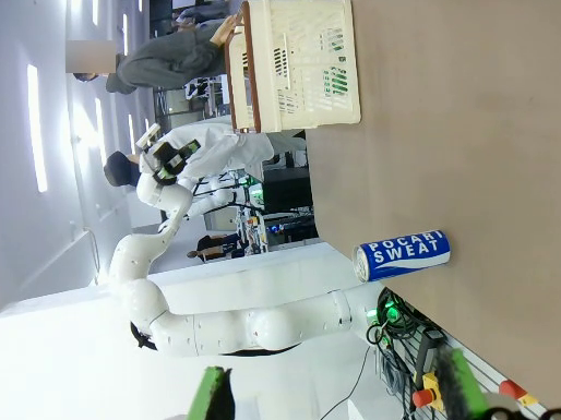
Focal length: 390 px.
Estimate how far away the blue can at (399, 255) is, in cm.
54.1
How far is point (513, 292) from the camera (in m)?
0.432
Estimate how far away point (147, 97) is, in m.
6.624
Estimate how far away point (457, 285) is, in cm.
54.1
